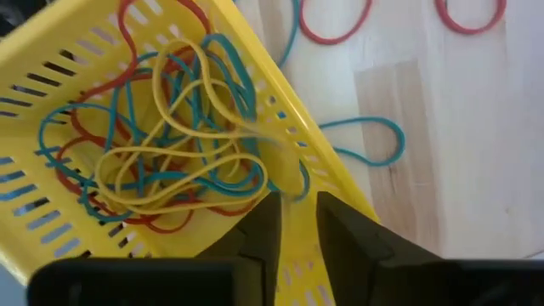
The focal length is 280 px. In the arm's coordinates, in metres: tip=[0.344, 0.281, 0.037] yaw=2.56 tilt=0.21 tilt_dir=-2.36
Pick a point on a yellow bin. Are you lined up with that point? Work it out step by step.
Yellow bin: at (44, 76)
Going straight down, the gripper lands at: (290, 181)
Error right in the image: about -0.095 m
Error up in the image: about 0.048 m
Image right, in the arm's axes = (cos(yaw), sin(yaw)) = (cos(2.56), sin(2.56)) = (-0.836, 0.549)
Image up, in the arm's axes = (-sin(yaw), cos(yaw)) = (-0.549, -0.836)
Move = error right * image right + error up * image up = -0.095 * (-0.836, 0.549) + 0.048 * (-0.549, -0.836) = (0.053, -0.092) m
Goal = tip + move = (0.344, 0.281) + (0.053, -0.092) = (0.397, 0.189) m
Length of the move = sqrt(0.053^2 + (-0.092)^2) = 0.106 m
Lined up (within 0.02 m)? 0.106 >= 0.02, so no
